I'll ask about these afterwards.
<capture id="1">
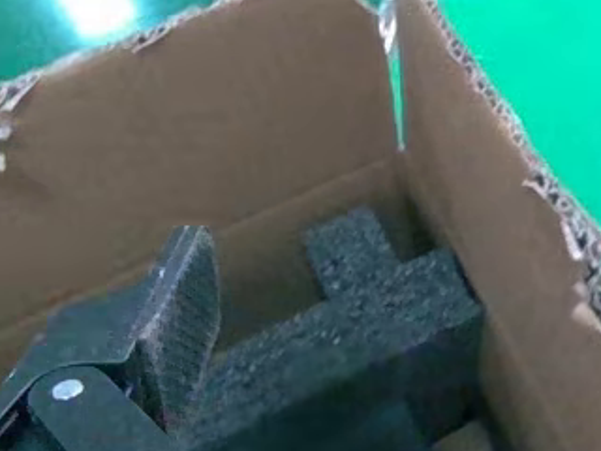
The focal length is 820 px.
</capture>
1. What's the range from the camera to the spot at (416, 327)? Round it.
Around 37 cm.
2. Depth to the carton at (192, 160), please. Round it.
I'd say 33 cm.
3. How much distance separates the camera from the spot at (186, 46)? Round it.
The depth is 29 cm.
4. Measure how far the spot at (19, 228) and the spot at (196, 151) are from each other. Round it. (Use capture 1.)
I get 7 cm.
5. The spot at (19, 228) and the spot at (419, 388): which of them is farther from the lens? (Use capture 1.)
Farther: the spot at (419, 388)
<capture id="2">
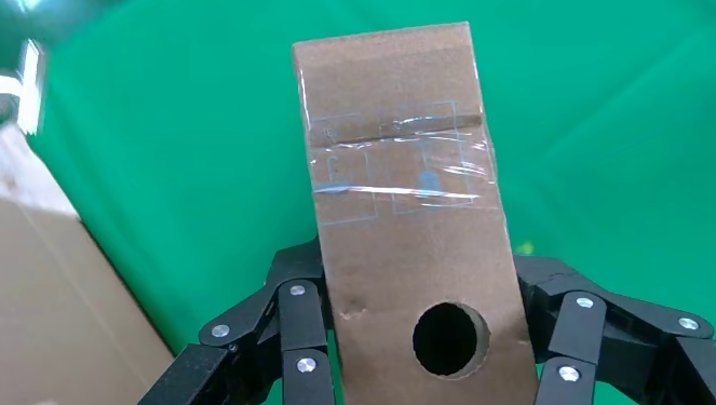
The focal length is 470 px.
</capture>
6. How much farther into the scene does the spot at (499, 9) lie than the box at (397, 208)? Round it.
Roughly 29 cm farther from the camera.
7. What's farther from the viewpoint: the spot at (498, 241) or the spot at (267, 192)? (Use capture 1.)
Probably the spot at (267, 192).
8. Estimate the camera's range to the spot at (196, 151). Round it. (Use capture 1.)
It's about 33 cm away.
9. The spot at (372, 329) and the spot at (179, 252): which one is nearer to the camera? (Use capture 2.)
The spot at (372, 329) is the nearer one.
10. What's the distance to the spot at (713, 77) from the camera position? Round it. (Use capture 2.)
About 42 cm from the camera.
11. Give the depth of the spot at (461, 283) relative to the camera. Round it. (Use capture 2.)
About 13 cm from the camera.
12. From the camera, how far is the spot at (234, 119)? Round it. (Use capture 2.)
Depth: 40 cm.
